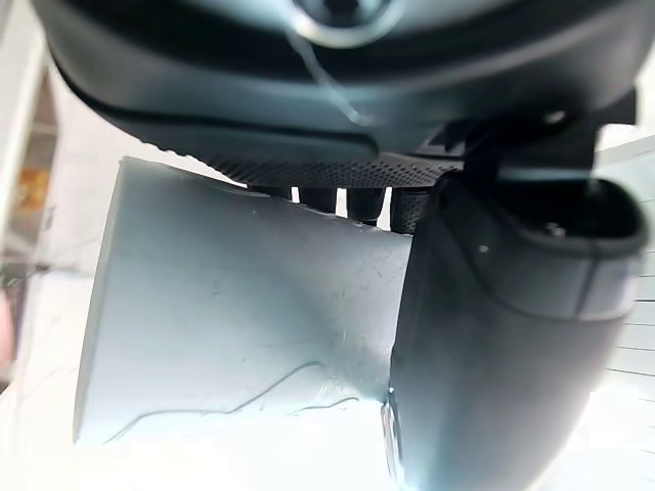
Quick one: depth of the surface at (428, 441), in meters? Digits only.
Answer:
0.063
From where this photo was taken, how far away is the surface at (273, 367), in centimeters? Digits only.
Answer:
7.8
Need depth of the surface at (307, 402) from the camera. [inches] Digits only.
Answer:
3.2
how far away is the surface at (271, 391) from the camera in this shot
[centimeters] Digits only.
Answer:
7.6
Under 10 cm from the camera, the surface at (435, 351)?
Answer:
yes
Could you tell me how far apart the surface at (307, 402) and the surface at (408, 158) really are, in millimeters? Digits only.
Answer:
65
